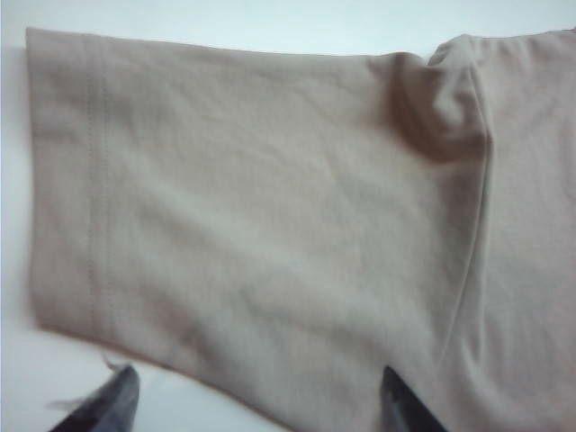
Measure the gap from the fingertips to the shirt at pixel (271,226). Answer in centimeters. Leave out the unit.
10.1
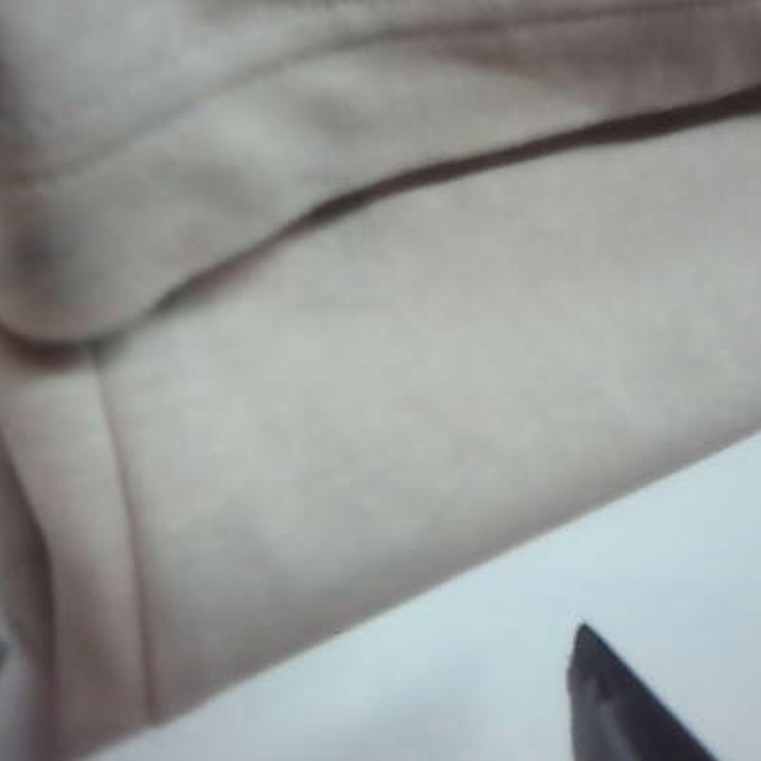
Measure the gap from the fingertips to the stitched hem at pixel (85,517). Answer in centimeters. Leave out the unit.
2.8
